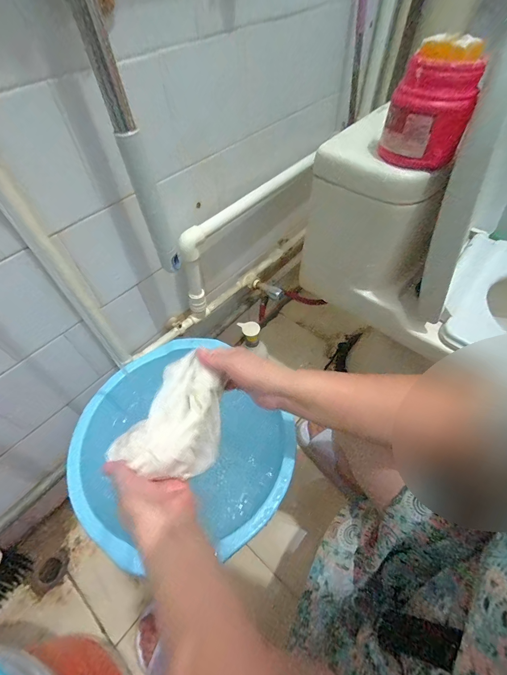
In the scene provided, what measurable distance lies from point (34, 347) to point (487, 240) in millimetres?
886

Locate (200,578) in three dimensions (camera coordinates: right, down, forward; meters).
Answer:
(-0.047, 0.211, 0.269)

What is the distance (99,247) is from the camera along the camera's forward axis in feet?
1.591

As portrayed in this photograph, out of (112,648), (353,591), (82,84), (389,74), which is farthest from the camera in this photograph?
(389,74)

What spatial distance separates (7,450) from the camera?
0.542 metres

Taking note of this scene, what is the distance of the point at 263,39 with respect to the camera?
71.1cm

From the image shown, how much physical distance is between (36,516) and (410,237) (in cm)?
100.6

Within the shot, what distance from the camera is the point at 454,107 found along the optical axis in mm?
381

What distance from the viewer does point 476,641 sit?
231 millimetres

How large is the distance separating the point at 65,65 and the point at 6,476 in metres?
0.647

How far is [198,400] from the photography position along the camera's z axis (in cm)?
37.3

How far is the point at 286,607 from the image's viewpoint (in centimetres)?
65.5

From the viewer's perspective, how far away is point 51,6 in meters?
0.308

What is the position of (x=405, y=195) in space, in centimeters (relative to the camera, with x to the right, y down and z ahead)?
(21.7, -20.4, 44.1)

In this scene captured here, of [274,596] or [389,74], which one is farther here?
[389,74]

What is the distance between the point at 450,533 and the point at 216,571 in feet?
0.879

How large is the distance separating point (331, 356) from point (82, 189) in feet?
2.902

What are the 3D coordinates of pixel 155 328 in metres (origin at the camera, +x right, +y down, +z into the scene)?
(-0.214, -0.020, 0.673)

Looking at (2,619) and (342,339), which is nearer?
(2,619)

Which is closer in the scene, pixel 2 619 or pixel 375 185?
pixel 375 185

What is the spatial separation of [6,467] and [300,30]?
1.080 m

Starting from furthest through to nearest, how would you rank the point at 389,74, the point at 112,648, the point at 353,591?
the point at 389,74 > the point at 112,648 > the point at 353,591

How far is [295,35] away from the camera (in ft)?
2.292
